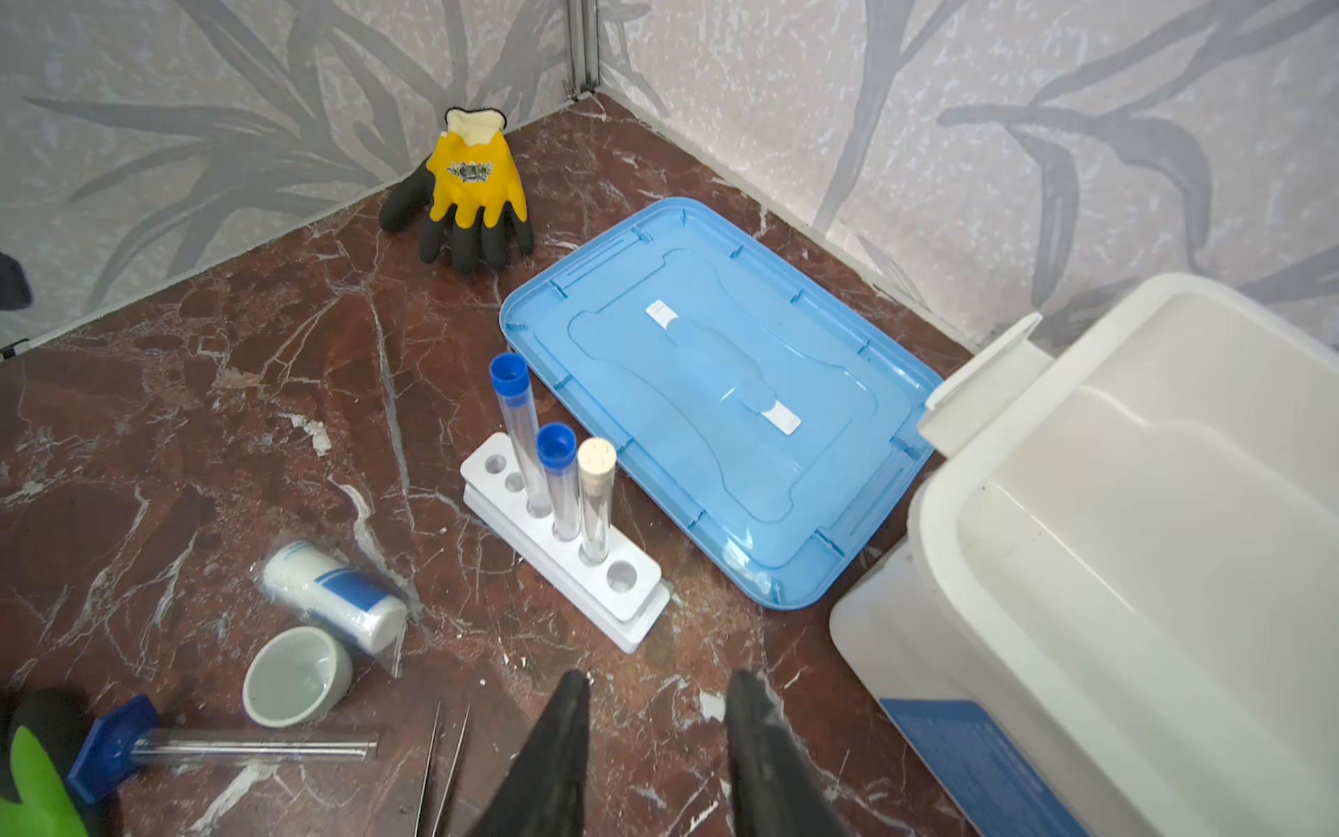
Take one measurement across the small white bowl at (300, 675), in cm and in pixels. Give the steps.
Real size ≈ 5.0 cm
Edges: (262, 647), (326, 711)
Apparent size = sqrt((326 - 262)^2 + (711 - 647)^2) = 91 px
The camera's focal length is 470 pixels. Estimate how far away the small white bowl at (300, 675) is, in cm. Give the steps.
Depth = focal length * real size / apparent size = 470 * 5.0 / 91 = 25.8 cm
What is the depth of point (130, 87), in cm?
39.4
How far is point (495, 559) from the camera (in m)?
0.324
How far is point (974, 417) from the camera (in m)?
0.224
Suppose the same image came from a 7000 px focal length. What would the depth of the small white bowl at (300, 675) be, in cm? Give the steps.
Depth = focal length * real size / apparent size = 7000 * 5.0 / 91 = 384.6 cm
